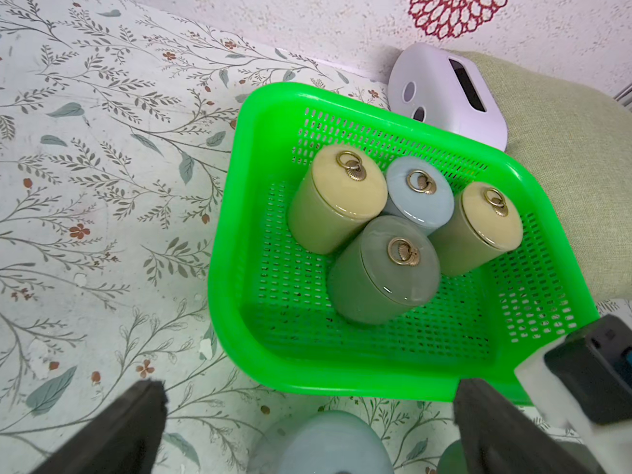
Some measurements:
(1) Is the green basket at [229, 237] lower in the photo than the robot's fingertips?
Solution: no
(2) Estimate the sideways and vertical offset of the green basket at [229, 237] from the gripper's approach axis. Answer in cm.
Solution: left: 6.2 / down: 2.9
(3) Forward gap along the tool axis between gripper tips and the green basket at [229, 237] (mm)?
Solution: 133
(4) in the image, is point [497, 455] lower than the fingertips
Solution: yes
